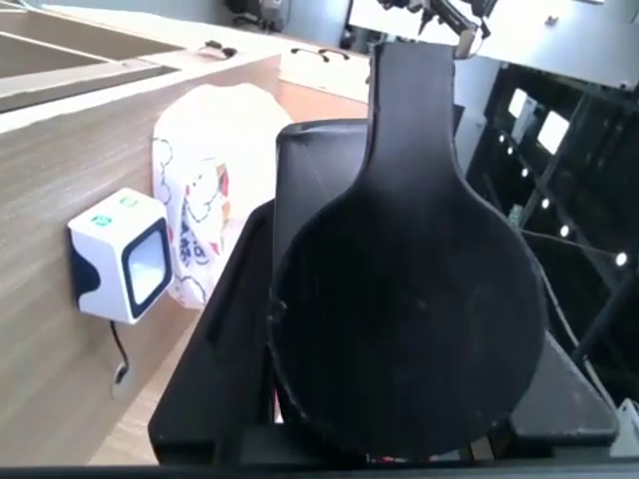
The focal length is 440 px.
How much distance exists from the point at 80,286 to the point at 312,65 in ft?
2.517

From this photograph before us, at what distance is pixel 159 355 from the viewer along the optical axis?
73.8 centimetres

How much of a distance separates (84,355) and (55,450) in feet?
0.376

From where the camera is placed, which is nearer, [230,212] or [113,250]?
[113,250]

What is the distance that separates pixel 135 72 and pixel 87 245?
0.321m

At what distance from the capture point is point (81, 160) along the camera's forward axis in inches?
15.70

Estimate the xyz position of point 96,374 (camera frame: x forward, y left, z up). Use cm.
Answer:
(54.5, 28.2, -17.1)

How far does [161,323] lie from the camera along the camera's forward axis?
710 millimetres

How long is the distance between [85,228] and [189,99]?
21.7 centimetres

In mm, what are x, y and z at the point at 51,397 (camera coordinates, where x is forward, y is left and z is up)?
(461, 289, -170)

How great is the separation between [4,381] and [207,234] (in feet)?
0.825

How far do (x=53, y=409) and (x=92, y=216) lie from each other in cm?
22.8

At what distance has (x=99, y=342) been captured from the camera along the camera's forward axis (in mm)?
529

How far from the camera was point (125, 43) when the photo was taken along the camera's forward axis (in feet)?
3.067

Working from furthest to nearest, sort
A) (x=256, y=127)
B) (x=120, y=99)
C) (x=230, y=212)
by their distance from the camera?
(x=230, y=212) > (x=256, y=127) > (x=120, y=99)

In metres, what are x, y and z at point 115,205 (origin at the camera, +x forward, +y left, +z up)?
(0.443, 0.210, 0.035)

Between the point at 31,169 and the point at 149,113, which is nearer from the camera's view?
the point at 31,169

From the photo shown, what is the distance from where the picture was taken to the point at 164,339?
0.744 metres

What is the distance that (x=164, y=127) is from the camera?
50.8 cm

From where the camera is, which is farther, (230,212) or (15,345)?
(230,212)

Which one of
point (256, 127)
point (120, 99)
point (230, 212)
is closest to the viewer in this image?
point (120, 99)

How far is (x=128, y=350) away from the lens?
24.27 inches

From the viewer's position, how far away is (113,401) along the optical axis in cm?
61.5
